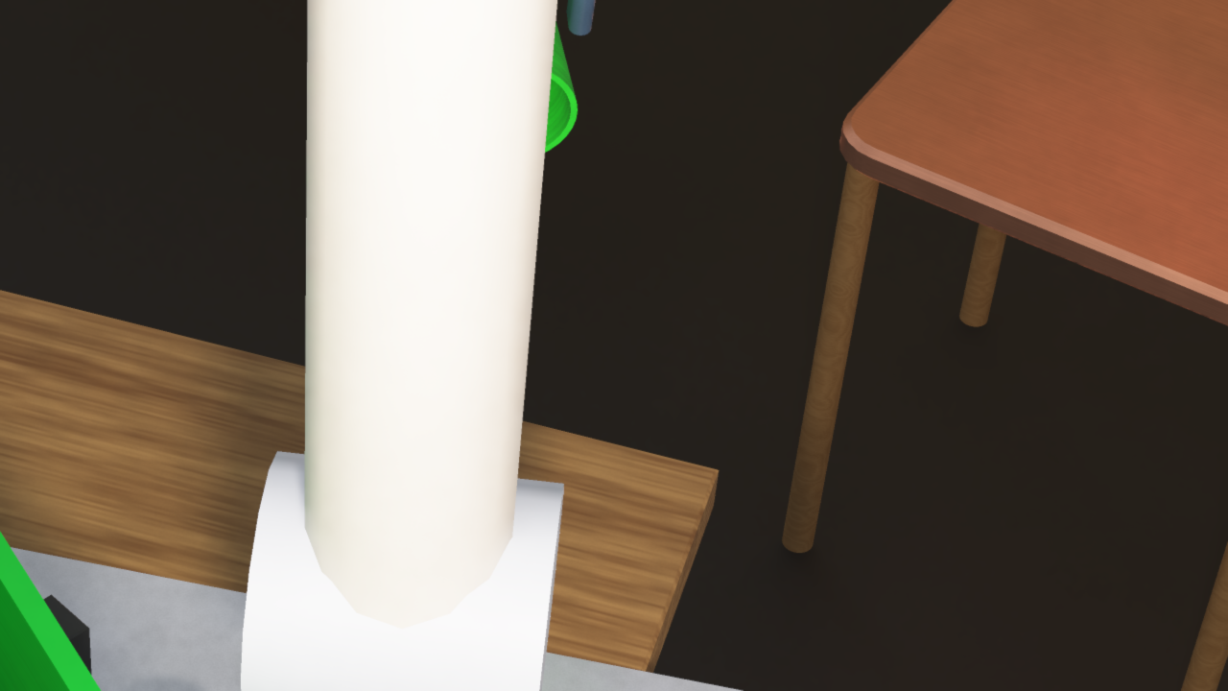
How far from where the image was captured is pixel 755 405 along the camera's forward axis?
277.7 cm

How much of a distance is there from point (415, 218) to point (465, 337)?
63 millimetres

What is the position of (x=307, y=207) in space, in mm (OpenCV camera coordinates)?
(-108, -49, 1038)

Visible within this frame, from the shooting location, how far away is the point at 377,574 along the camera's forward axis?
1.135 meters

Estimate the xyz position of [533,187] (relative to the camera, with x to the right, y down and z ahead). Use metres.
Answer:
(-0.028, -0.055, 1.023)

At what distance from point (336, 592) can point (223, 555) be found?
0.969 ft

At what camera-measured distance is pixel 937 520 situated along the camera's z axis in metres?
2.680

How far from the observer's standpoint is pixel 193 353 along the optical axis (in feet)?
5.072

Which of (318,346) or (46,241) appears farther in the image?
(46,241)

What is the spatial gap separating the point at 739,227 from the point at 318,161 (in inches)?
77.98

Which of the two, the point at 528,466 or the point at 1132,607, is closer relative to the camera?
the point at 528,466

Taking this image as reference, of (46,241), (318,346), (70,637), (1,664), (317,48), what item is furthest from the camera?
(46,241)

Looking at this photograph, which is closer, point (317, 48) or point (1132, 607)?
point (317, 48)

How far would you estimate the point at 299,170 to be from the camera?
9.798 ft

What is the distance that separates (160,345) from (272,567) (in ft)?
1.369

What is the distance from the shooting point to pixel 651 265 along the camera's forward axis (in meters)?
2.920

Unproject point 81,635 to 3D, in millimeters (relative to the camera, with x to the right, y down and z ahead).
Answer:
(-243, 132, 1339)

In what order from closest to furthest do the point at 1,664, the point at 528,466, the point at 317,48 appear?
the point at 317,48, the point at 1,664, the point at 528,466

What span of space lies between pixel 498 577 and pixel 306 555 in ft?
0.250

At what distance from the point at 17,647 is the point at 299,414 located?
0.349m

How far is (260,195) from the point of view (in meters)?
2.951

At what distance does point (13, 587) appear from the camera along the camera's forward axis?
1.178 m

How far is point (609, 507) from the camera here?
4.875 feet
